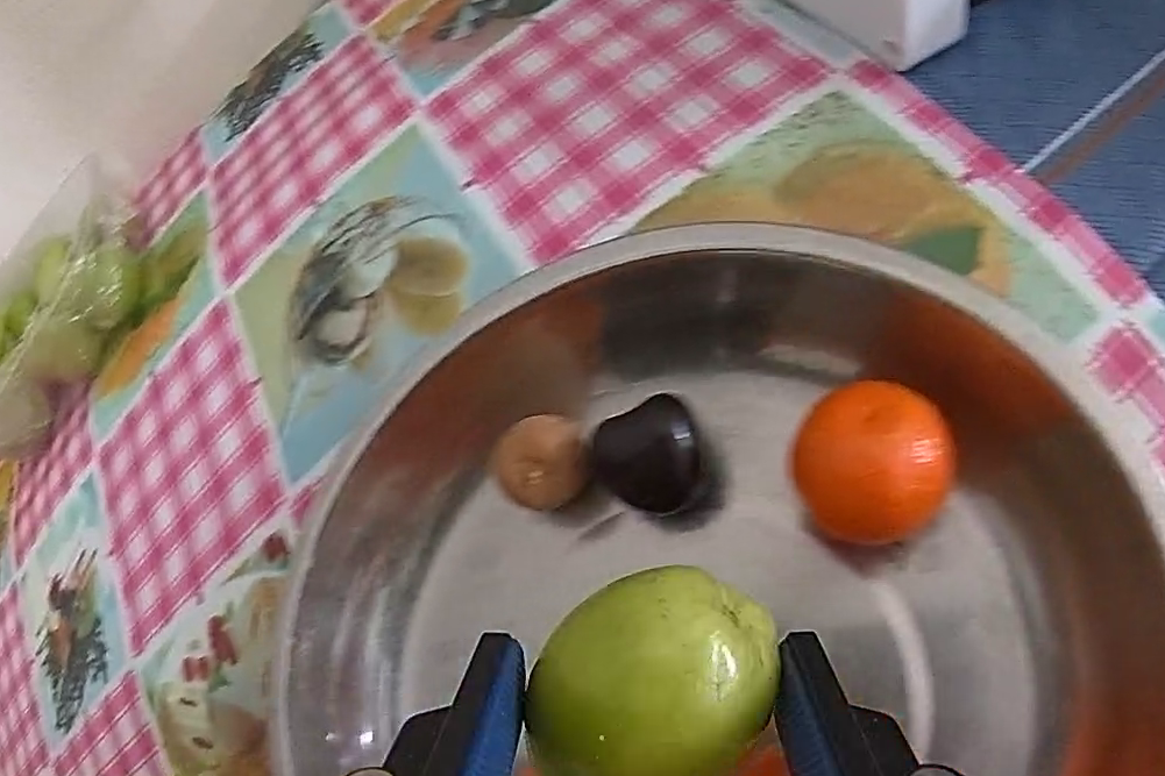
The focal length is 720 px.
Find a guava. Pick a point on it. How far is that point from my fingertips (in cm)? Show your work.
Where the fingertips would meet: pixel (647, 666), depth ≈ 12.9 cm
Guava: pixel (652, 691), depth ≈ 10.0 cm
Forward = object depth - fingertip depth = 10.0 - 12.9 = -2.9 cm
Right of the fingertips ≈ 0.0 cm
Down from the fingertips ≈ -0.4 cm
Distance = √(forward² + right² + down²) = √((-2.9)² + 0.0² + (-0.4)²) = 2.9 cm
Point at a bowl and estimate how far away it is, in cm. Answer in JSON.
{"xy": [1158, 508], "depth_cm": 11.7}
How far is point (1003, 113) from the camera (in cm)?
18.5
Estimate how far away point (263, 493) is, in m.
0.244
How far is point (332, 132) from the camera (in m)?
0.293
